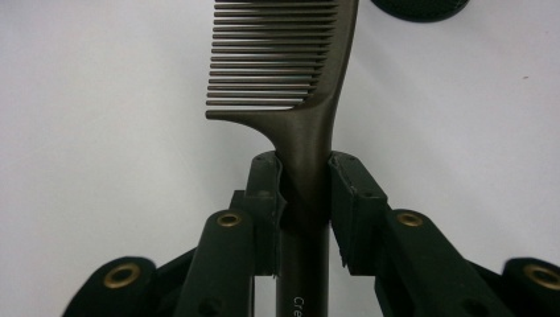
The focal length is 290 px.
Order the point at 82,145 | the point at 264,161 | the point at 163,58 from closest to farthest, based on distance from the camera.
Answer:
1. the point at 264,161
2. the point at 82,145
3. the point at 163,58

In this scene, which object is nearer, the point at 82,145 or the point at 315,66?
the point at 315,66

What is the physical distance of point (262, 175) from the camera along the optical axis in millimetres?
86

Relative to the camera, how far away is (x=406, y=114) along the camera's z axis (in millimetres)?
182

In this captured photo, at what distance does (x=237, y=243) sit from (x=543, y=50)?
0.250 metres

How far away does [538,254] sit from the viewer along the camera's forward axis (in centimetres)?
15.3

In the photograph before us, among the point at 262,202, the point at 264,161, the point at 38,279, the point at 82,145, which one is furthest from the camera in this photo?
the point at 82,145

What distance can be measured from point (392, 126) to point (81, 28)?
231 millimetres

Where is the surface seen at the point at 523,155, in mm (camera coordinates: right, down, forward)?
(147, -2, 171)

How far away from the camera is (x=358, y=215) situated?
0.073m

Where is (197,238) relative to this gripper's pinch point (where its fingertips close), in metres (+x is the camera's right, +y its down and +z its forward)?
(-0.054, 0.038, 0.046)

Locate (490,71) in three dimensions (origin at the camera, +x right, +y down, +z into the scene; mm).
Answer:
(142, -58, 191)

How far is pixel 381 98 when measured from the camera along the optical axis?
0.186 metres

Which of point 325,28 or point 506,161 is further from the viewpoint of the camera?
point 506,161

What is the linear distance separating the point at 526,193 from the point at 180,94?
21.8 centimetres

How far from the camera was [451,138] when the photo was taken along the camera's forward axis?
6.92 inches

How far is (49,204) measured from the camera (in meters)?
0.166

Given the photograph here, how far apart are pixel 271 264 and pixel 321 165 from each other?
3.6cm

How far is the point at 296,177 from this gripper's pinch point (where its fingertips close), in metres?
0.017

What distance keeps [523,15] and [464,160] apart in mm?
128

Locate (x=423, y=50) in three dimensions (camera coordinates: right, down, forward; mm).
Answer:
(100, -74, 198)

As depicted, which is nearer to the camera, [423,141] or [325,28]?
[325,28]

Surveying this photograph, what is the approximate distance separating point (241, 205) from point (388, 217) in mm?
39

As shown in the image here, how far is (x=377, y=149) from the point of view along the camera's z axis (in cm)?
17.4

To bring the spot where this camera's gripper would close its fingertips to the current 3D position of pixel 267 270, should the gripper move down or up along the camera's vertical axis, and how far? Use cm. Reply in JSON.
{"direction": "down", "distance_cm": 2.3}

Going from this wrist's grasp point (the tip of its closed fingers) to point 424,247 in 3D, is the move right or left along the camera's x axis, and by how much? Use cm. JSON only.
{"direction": "right", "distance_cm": 2.1}

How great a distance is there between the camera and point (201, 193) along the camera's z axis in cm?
16.7
